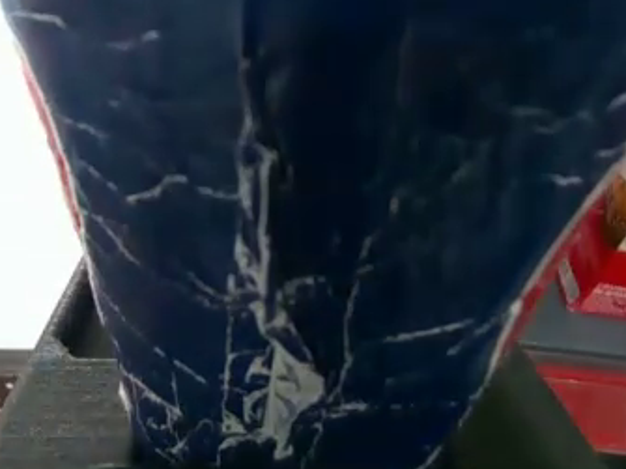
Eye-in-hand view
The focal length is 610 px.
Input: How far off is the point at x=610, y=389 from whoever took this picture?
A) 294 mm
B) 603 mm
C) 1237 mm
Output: A
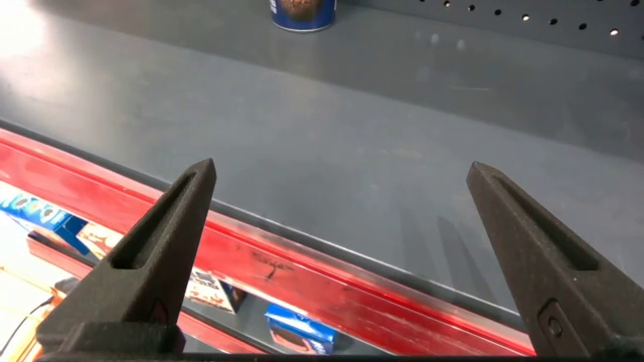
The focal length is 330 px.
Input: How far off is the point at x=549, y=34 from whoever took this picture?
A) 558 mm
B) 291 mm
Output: B
